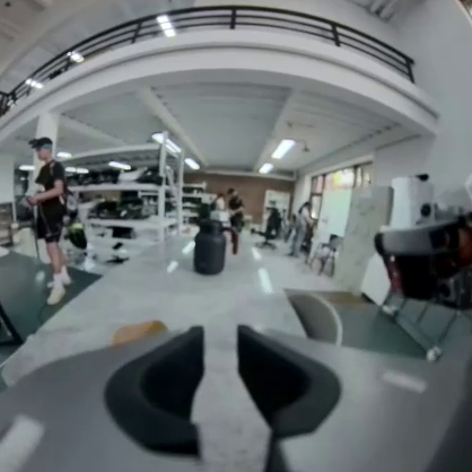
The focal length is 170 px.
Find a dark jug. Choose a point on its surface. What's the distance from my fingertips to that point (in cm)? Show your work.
Where the fingertips would meet: pixel (230, 322), depth ≈ 11.0 cm
Dark jug: pixel (209, 250), depth ≈ 64.2 cm
Forward = object depth - fingertip depth = 64.2 - 11.0 = 53.2 cm
Right of the fingertips ≈ -4.2 cm
Down from the fingertips ≈ -3.1 cm
Distance = √(forward² + right² + down²) = √(53.2² + (-4.2)² + (-3.1)²) = 53.5 cm
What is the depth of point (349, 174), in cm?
357.5
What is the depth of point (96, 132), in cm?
294.0
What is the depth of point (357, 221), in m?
2.38
